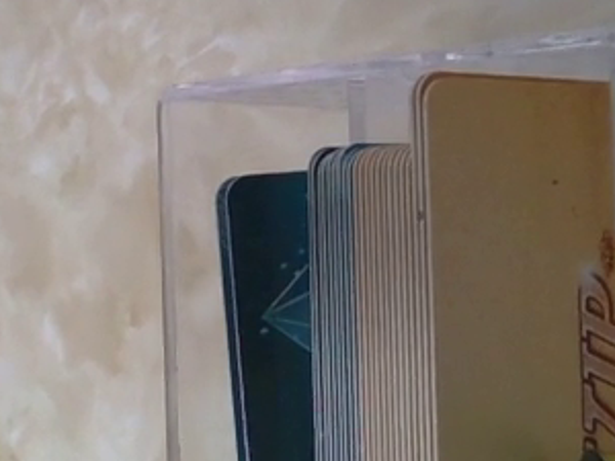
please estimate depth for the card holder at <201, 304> 21.3 centimeters
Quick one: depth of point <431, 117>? 8.8 centimeters
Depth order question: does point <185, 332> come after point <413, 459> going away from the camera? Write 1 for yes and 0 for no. 1
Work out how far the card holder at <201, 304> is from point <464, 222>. 13.3 centimeters
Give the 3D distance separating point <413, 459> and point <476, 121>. 3.8 centimeters
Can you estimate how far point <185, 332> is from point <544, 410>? 13.5 centimeters
